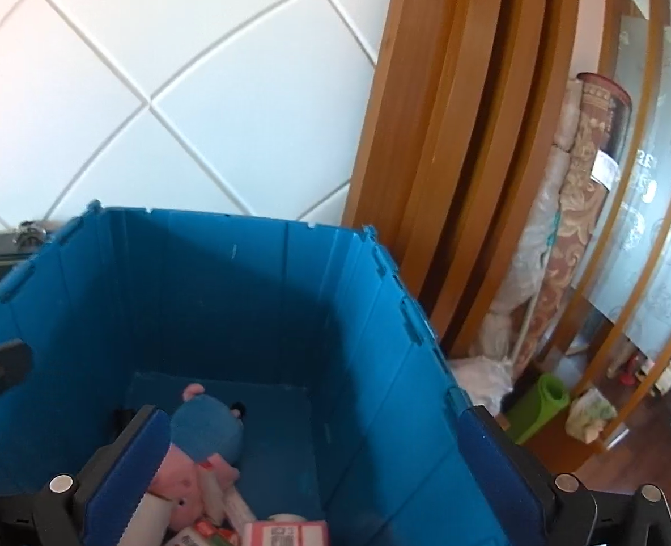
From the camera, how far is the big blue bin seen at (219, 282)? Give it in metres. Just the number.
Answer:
0.467
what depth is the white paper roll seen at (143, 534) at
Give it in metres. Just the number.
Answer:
0.228
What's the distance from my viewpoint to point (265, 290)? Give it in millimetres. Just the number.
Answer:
484
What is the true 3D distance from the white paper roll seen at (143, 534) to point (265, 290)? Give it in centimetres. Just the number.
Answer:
35.2
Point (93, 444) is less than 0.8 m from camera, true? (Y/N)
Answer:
Y
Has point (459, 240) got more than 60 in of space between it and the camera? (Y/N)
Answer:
N
